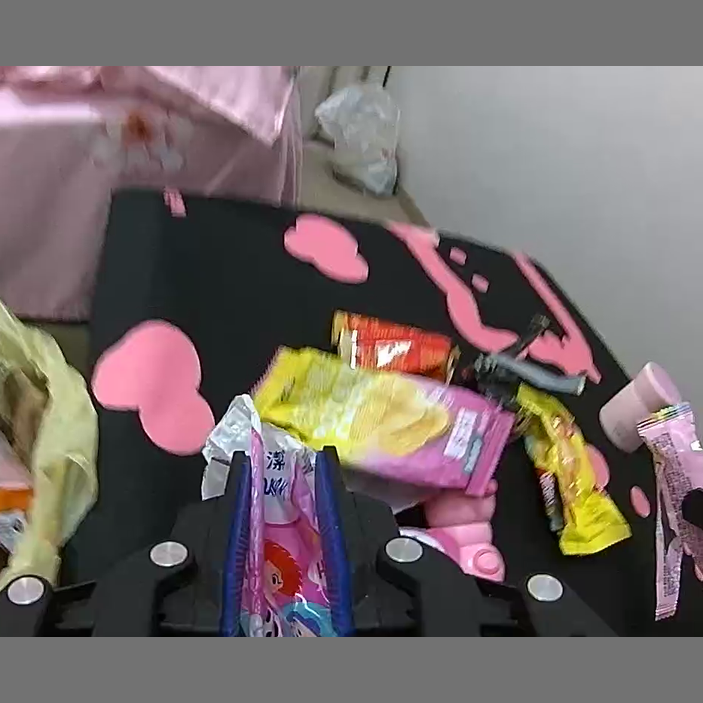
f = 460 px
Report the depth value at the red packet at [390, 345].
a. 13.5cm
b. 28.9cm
b
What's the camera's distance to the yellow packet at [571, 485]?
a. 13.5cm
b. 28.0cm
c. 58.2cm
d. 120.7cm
b
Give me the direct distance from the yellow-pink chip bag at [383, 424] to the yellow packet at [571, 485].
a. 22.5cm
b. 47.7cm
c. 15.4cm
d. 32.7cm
c
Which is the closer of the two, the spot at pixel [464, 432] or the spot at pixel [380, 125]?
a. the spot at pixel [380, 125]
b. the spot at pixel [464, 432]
b
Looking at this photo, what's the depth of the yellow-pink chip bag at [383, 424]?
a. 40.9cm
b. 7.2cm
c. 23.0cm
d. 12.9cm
c
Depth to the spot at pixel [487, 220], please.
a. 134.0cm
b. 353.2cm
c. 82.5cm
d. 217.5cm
a
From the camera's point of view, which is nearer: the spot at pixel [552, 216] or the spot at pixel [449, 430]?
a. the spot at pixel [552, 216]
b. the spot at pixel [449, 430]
b
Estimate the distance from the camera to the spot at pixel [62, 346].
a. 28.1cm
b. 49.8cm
b
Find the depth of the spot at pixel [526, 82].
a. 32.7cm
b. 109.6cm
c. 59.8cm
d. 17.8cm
b
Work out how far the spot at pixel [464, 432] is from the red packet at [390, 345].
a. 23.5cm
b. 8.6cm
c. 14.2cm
b
